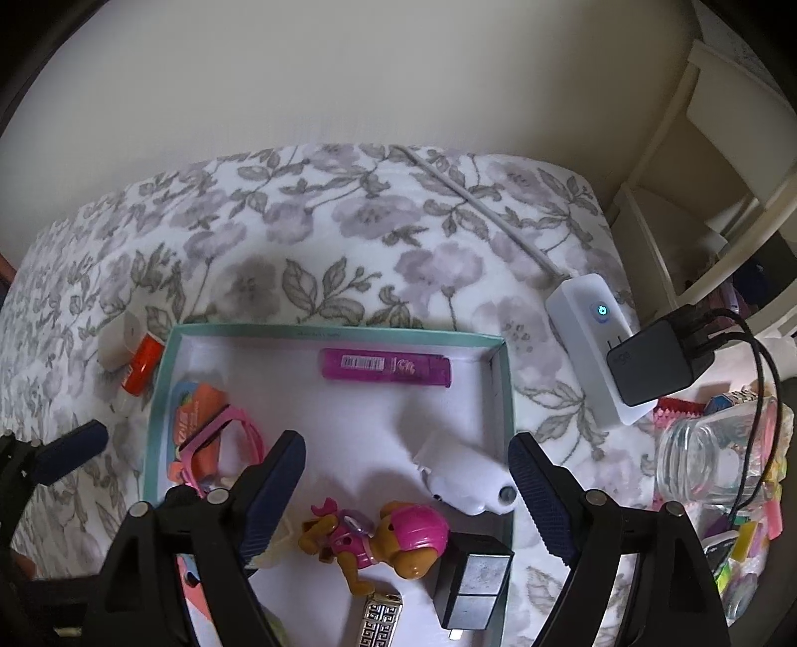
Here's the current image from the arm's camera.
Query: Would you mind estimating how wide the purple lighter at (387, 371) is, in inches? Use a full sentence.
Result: The purple lighter at (387, 371) measures 0.8 in across.
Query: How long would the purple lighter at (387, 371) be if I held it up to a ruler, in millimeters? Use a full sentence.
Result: The maximum extent of the purple lighter at (387, 371) is roughly 83 mm.
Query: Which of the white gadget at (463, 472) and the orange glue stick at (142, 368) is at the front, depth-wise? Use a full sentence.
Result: Of the white gadget at (463, 472) and the orange glue stick at (142, 368), the camera is closer to the white gadget.
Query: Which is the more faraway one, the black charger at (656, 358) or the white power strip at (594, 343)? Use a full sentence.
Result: Depth comparison of the black charger at (656, 358) and the white power strip at (594, 343): the farther is the white power strip.
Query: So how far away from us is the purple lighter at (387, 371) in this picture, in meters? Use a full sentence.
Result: The z-distance from the camera to the purple lighter at (387, 371) is 0.187 m.
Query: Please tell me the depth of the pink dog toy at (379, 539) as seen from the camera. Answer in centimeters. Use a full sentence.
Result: Seen from the camera, the pink dog toy at (379, 539) lies at a depth of 13.3 cm.
